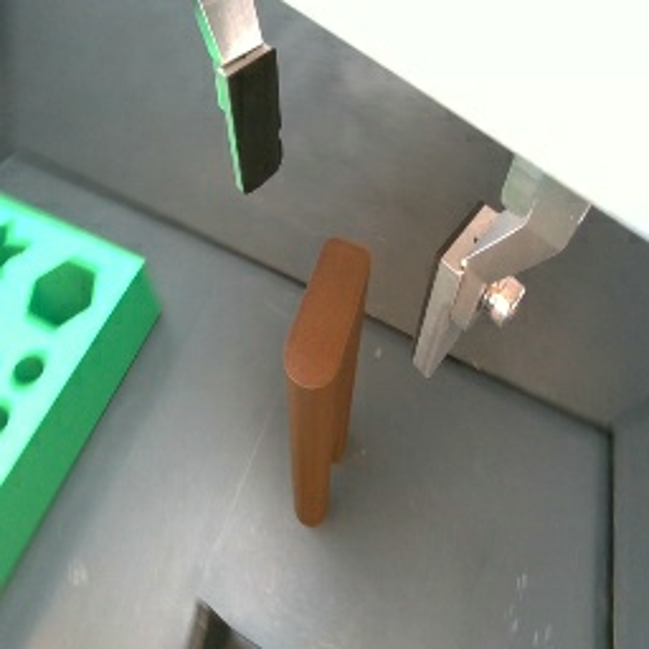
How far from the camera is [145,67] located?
38.2 cm

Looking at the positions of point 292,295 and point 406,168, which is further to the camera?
point 292,295

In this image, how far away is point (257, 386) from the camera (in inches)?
12.75

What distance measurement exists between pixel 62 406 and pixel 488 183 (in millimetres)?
333

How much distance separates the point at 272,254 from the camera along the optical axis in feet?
1.21

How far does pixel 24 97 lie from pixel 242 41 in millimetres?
435

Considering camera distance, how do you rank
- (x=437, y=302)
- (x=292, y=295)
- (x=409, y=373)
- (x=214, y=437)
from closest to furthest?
(x=437, y=302)
(x=214, y=437)
(x=409, y=373)
(x=292, y=295)

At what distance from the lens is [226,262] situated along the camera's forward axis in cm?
38.3

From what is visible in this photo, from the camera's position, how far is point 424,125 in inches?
12.36

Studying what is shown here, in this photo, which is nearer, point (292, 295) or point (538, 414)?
point (538, 414)

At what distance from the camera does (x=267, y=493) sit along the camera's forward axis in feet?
0.94

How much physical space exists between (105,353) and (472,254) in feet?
0.92

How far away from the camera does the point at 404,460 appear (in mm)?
299

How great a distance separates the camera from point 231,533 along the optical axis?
0.27 m

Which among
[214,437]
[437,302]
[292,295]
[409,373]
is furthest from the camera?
[292,295]

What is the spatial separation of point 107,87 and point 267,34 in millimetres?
179

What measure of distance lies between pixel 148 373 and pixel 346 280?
0.22 m

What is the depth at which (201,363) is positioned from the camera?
333 millimetres

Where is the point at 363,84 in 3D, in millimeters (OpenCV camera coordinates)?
(39, -148, 323)

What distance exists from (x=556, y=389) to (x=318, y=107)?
26.0 centimetres

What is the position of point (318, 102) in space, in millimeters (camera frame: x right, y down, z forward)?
(1, -142, 336)

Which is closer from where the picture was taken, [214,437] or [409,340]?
[214,437]

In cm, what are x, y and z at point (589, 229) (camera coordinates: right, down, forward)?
(20.1, -5.3, 28.9)
